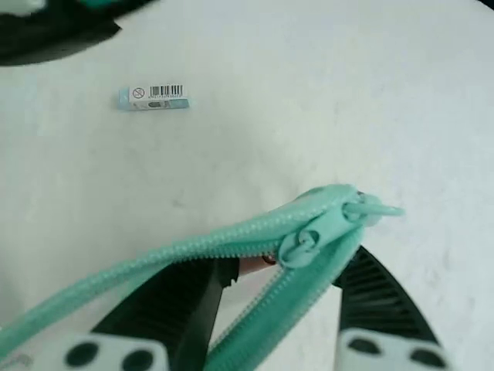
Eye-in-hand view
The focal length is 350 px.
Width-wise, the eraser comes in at 1.9 centimetres.
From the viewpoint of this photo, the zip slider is 10.3 centimetres away.
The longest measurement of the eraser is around 5.5 centimetres.
